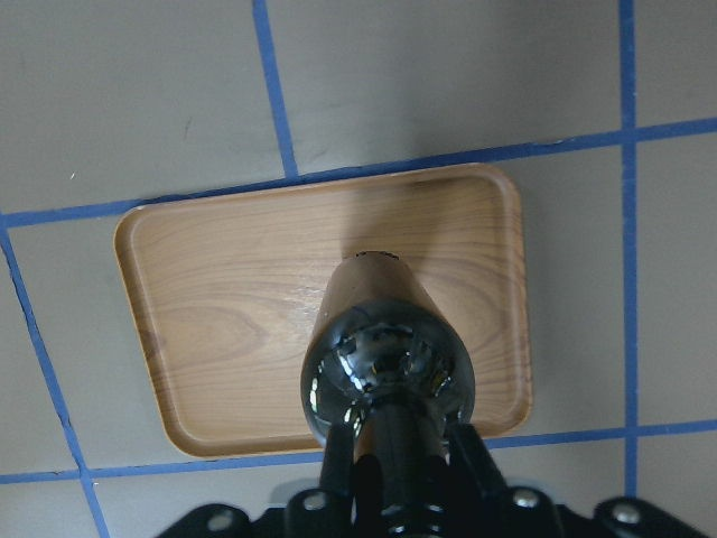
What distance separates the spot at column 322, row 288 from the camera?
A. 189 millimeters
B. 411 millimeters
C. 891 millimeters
B
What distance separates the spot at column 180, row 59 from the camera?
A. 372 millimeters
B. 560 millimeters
A
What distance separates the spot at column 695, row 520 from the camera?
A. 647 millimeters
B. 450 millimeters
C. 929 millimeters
B
